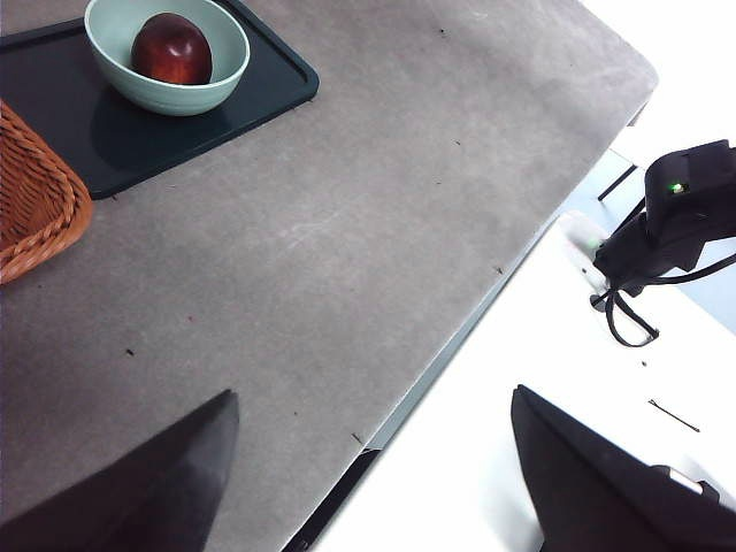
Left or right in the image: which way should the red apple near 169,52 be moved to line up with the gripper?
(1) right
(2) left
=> (1) right
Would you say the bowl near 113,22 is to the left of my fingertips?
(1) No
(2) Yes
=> (2) Yes
